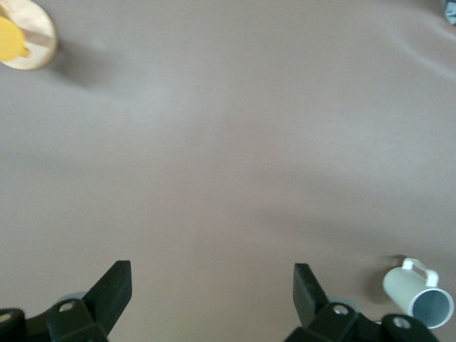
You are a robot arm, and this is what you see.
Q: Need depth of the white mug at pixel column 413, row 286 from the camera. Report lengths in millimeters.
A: About 535 millimeters.
